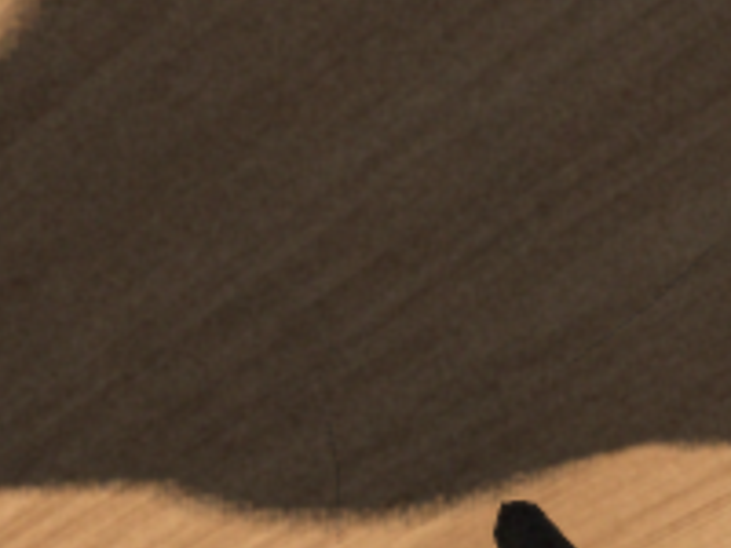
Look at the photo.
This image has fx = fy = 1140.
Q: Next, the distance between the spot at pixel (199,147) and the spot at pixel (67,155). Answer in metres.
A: 0.011 m
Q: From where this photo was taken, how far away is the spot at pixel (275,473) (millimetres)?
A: 119 mm
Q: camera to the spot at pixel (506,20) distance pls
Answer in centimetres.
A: 9.5 cm
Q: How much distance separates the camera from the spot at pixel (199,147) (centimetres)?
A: 9.5 cm
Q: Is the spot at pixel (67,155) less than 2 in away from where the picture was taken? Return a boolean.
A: false
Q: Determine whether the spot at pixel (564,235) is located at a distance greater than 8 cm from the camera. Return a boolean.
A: true
